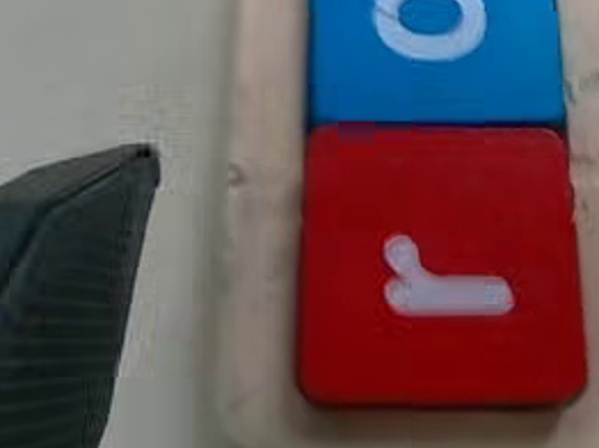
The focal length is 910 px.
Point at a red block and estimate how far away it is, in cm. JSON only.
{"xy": [440, 257], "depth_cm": 9.9}
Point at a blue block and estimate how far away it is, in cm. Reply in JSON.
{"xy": [435, 19], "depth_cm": 11.1}
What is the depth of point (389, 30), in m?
0.110
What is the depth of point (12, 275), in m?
0.067
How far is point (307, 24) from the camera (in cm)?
11.4
